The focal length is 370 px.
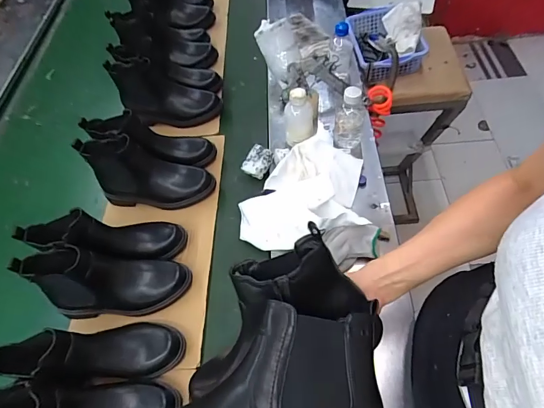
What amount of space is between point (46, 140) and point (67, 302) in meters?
0.543

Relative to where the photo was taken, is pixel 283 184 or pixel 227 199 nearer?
pixel 283 184

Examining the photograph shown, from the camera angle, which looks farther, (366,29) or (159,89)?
(366,29)

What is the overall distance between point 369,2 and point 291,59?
0.756 meters

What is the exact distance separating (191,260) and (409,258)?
0.421 metres

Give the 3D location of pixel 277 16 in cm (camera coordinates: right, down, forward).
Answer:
(1.7, -55.3, 109.3)

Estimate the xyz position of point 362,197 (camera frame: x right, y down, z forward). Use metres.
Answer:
(0.177, -0.013, 0.727)

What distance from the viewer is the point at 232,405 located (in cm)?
31.6

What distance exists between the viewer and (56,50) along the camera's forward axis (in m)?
1.196

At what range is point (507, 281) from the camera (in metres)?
0.258

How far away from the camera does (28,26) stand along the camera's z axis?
1.307 metres

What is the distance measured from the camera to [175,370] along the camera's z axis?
61.0 cm

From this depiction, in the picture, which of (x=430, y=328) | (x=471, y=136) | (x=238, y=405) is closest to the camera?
(x=238, y=405)

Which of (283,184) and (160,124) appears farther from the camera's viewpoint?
(160,124)

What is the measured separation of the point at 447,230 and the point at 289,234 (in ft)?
0.923

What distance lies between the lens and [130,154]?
746 mm

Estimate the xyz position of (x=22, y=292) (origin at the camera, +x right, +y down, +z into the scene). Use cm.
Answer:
(-50.0, 17.8, 74.5)

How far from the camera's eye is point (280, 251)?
0.672 m

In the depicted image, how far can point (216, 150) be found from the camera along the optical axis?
0.847 metres

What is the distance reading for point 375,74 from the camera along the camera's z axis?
37.42 inches

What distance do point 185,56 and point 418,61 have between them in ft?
2.011

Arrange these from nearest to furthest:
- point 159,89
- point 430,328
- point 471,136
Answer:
point 430,328
point 159,89
point 471,136

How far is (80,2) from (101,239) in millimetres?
1072
